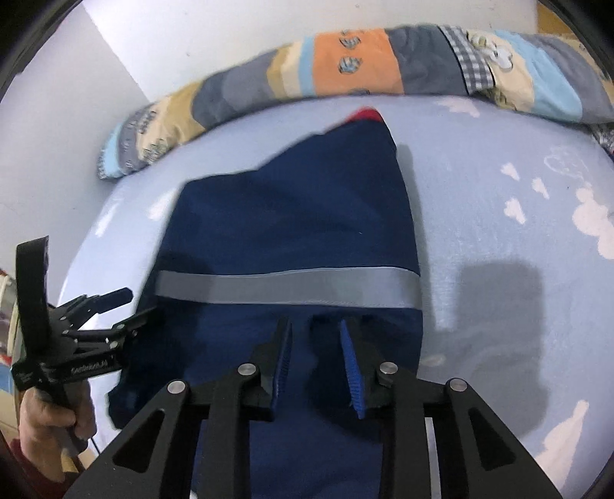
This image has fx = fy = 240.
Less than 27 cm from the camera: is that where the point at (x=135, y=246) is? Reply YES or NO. NO
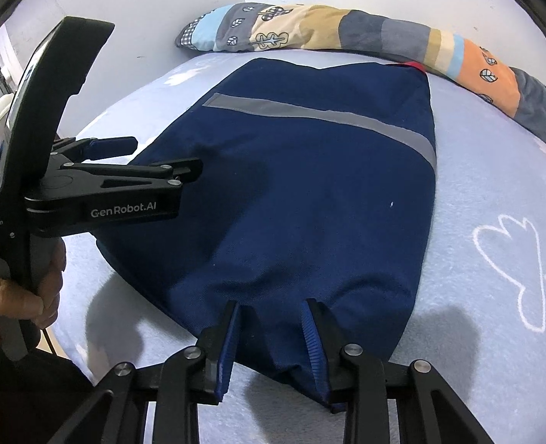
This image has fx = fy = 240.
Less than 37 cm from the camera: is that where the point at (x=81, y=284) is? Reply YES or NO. YES
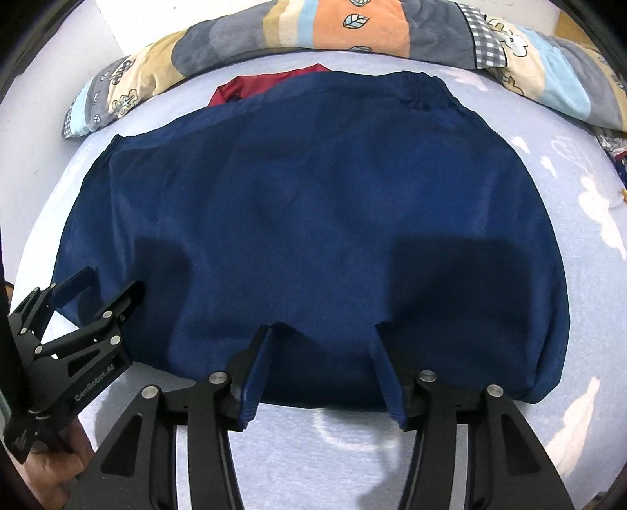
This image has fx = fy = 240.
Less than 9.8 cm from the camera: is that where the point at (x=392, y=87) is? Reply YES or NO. NO
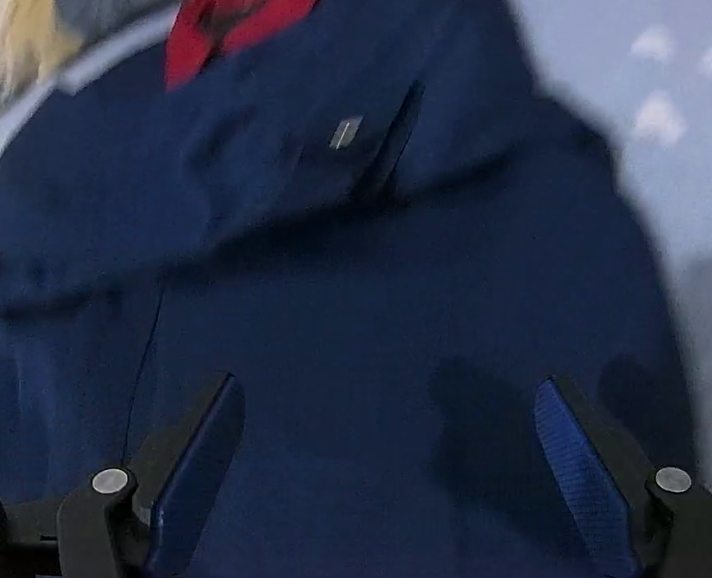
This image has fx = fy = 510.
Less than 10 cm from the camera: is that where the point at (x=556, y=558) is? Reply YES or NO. NO
